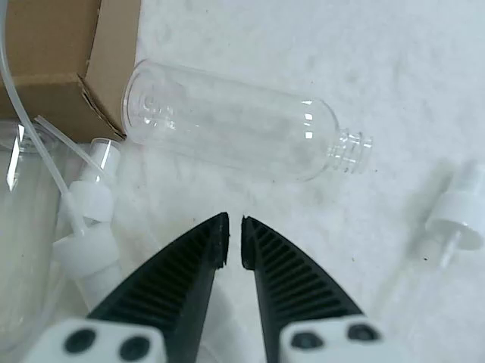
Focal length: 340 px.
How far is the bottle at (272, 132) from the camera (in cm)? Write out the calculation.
Physical size ≈ 13.5 cm
Opposite edges: (124, 97), (367, 156)
Apparent size = √((367 − 124)² + (156 − 97)²) = 250 px
Depth = focal length × physical size / apparent size = 340 × 13.5 / 250 = 18.4 cm
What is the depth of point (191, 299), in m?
0.096
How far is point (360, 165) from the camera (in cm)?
17.9
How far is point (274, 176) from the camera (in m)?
0.177
